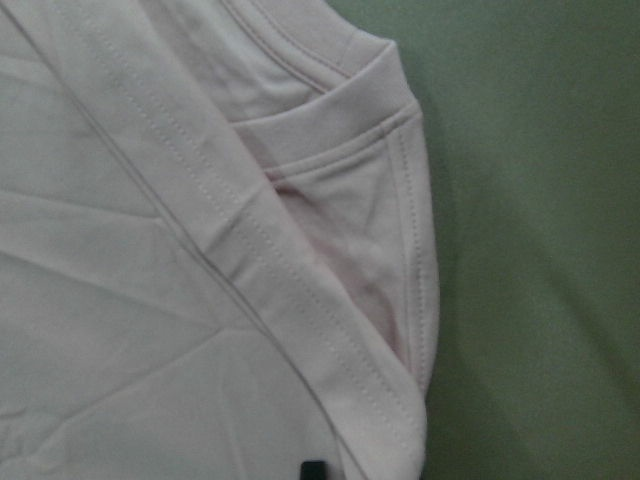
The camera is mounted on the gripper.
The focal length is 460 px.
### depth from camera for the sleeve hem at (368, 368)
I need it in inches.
5.4 in

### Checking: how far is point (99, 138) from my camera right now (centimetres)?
14.6 cm

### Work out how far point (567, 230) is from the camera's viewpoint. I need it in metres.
0.146 m

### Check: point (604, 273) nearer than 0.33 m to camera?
yes

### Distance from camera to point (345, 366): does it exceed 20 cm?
no

